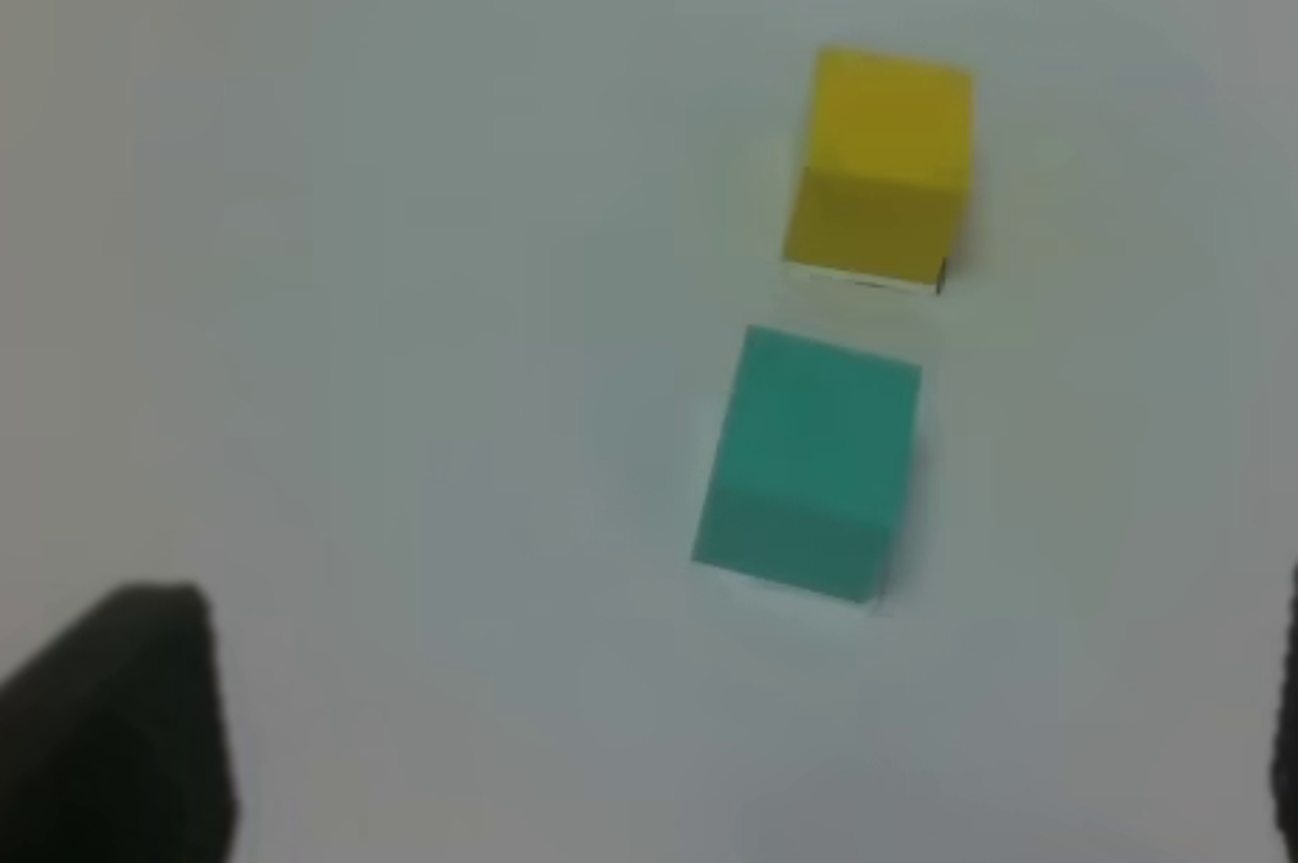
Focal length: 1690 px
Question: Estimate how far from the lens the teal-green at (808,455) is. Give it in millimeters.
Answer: Roughly 357 mm.

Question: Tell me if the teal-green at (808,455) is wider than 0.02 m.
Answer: yes

